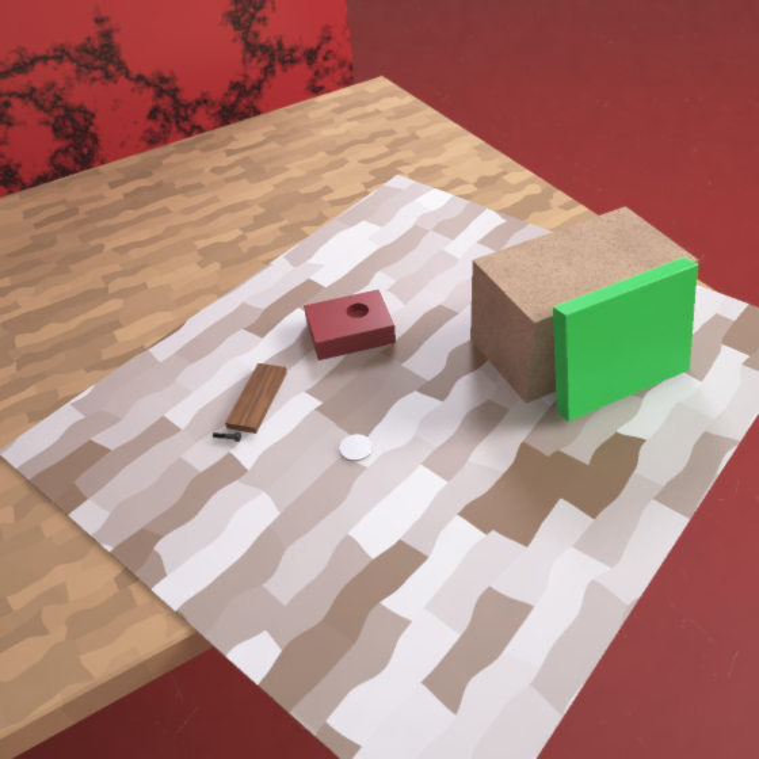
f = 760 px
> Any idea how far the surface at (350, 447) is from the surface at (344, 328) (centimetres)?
11 centimetres
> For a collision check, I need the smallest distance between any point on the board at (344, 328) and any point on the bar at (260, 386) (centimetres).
3 centimetres
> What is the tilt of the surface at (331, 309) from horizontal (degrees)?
0°
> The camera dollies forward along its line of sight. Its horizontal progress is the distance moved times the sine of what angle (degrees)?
45°
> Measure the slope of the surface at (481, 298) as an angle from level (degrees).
90°
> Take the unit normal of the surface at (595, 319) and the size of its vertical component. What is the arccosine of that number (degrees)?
77°
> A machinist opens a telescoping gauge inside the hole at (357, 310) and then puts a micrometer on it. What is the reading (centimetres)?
2 centimetres
